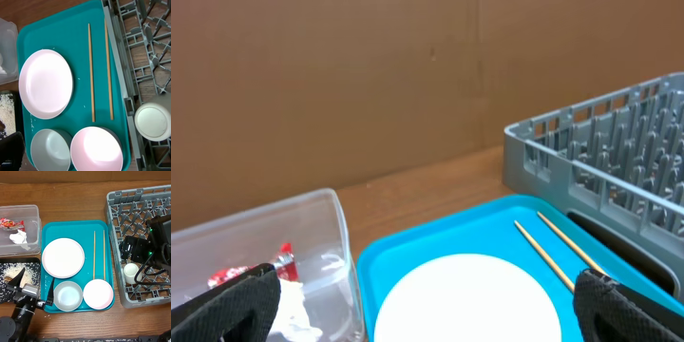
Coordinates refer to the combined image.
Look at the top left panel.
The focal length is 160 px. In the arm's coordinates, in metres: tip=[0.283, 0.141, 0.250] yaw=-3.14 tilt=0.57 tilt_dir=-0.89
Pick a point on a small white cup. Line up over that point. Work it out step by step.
Small white cup: at (161, 116)
Spot straight below the gripper: (136, 106)
Gap right in the picture ≈ 0.038 m
Gap up in the picture ≈ -0.008 m
Picture right, in the arm's axes = (cos(yaw), sin(yaw)) = (cos(-3.14), sin(-3.14)) = (-1.000, -0.002)
Picture up, in the arm's axes = (-sin(yaw), cos(yaw)) = (0.002, -1.000)
Move = gap right * picture right + gap up * picture up = 0.038 * (-1.000, -0.002) + (-0.008) * (0.002, -1.000) = (-0.038, 0.008) m
Goal = tip + move = (0.283, 0.141) + (-0.038, 0.008) = (0.245, 0.149) m
Length of the move = sqrt((-0.038)^2 + 0.008^2) = 0.039 m
Lined up already (within 0.02 m)? 0.039 >= 0.02, so no
